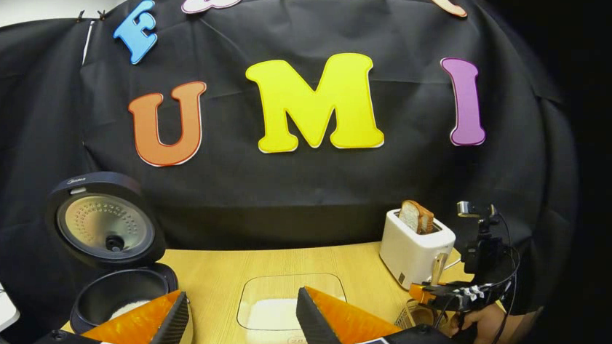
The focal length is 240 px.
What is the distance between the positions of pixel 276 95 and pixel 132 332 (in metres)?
0.59

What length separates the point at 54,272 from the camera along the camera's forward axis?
0.40 meters

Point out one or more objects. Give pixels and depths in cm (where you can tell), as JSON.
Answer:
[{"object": "wire chopstick holder", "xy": [414, 313]}, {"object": "white toaster", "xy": [414, 247], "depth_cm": 44.4}, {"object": "black rice cooker", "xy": [121, 293], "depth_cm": 28.7}]

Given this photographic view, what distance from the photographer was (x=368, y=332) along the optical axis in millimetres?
82

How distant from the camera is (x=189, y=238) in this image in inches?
26.35

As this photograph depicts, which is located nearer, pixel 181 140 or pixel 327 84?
pixel 327 84

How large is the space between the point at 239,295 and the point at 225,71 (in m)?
0.67

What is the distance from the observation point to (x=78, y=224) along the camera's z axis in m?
0.24

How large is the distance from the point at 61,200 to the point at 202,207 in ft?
1.45

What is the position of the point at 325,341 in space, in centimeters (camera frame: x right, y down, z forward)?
(1.6, 8.6, 8.0)

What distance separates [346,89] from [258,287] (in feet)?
1.77

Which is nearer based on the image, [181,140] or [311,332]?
[311,332]

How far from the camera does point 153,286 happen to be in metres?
0.32

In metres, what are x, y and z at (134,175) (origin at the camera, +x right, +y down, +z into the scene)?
(-0.563, -0.002, 0.617)

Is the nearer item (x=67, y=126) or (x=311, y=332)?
(x=311, y=332)

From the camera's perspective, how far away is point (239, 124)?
0.60 meters

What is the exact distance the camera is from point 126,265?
0.31 metres

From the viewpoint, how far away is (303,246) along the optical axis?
68.7 cm
